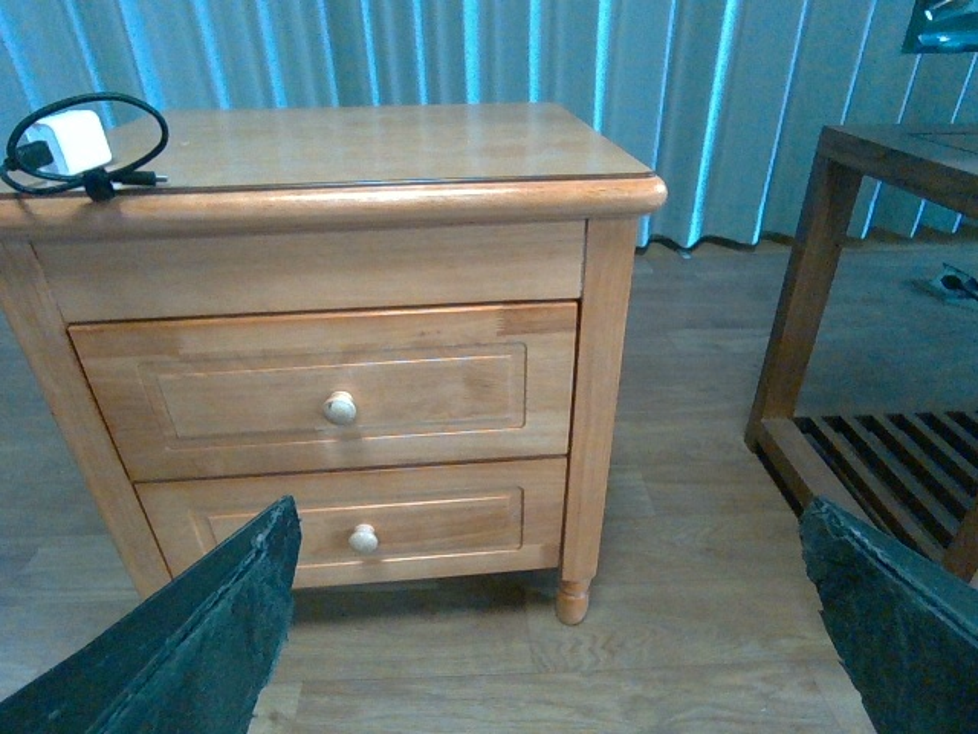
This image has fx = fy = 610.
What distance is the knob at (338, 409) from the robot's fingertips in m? about 0.381 m
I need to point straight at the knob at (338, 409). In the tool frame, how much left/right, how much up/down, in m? 0.124 m to the left; 0.184 m down
